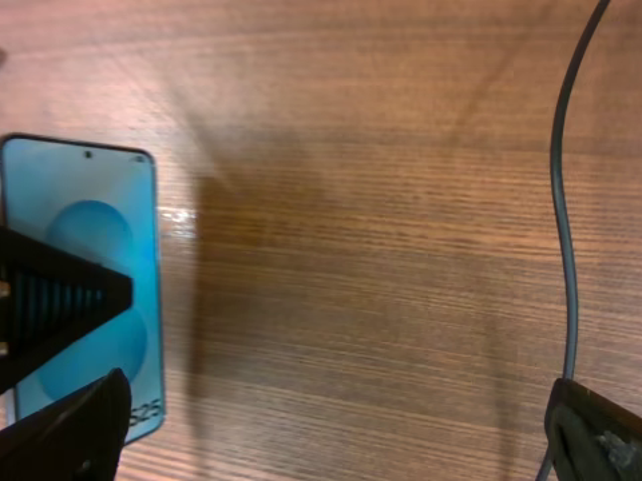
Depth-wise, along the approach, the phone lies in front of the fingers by 10.6 centimeters.
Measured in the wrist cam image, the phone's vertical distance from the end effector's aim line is 1.4 centimeters up.
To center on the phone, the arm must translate left.
